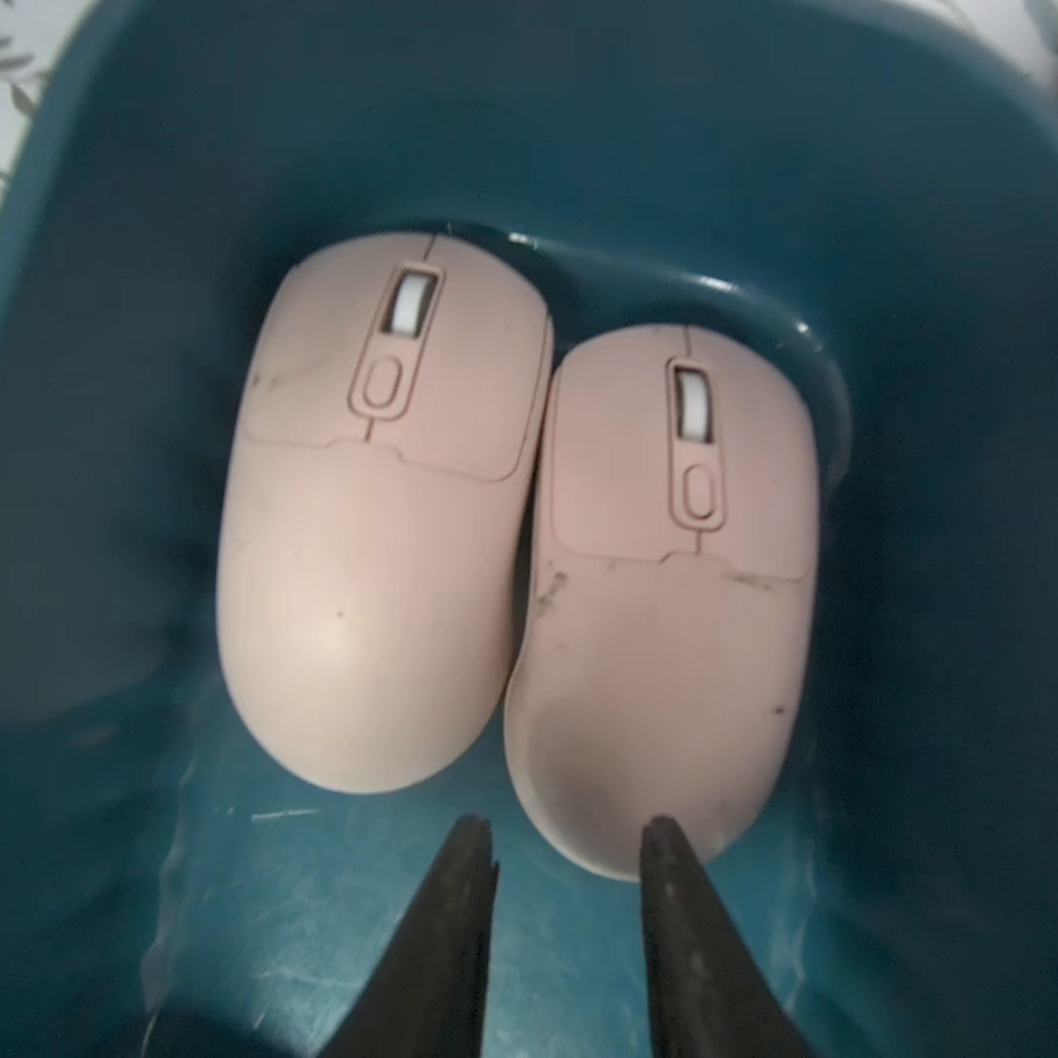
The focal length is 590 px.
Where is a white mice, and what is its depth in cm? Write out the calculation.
Location: (399, 368)
Opposite edges: (341, 791), (412, 234)
Span in the image = √((412 - 341)² + (791 - 234)²) = 562 px
Actual span ≈ 10.4 cm
Depth = focal length × actual span / span in the image = 590 × 10.4 / 562 = 10.9 cm
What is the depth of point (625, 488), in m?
0.107
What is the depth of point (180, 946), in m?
0.125
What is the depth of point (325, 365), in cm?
10.8
